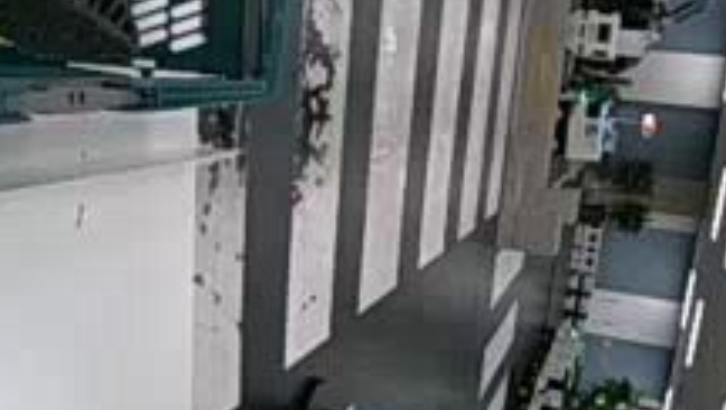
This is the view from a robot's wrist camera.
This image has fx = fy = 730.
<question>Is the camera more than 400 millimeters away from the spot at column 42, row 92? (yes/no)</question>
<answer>No</answer>
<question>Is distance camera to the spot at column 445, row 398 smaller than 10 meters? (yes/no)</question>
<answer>Yes</answer>
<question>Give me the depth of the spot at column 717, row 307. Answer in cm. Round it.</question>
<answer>The spot at column 717, row 307 sits about 1004 centimeters away.</answer>
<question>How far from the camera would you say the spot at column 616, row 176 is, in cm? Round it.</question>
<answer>Looks like 1319 centimeters.</answer>
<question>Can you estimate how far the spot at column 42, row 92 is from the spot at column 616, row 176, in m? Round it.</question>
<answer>13.78 meters</answer>
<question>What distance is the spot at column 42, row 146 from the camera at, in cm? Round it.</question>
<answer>It's about 49 centimeters away.</answer>
